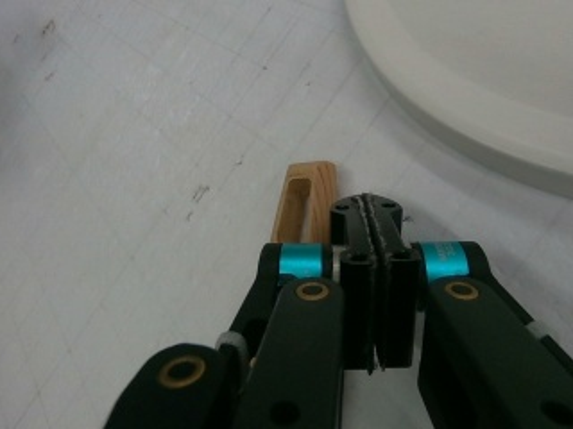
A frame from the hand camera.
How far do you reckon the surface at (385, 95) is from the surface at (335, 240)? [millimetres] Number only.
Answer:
53
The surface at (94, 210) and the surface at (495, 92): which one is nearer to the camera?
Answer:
surface at (495, 92)
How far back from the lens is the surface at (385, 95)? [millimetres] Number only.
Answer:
119
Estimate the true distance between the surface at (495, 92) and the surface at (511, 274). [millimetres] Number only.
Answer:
43
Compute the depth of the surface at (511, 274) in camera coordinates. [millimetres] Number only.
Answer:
85
